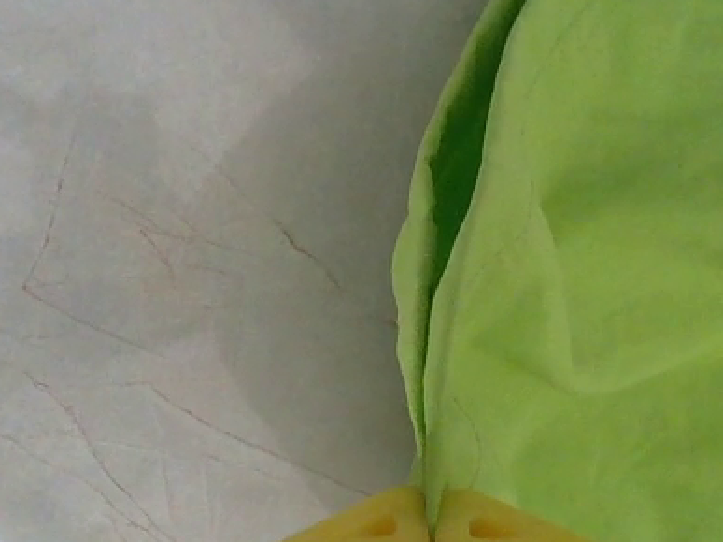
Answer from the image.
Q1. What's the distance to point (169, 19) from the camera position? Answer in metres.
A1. 0.182 m

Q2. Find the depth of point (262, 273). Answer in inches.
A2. 7.9 in

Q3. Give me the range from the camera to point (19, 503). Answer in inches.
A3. 7.5 in

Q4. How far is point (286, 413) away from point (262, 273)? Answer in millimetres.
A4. 41 mm

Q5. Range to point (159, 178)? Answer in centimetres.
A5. 18.8 cm

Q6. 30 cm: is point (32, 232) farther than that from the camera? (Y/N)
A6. N

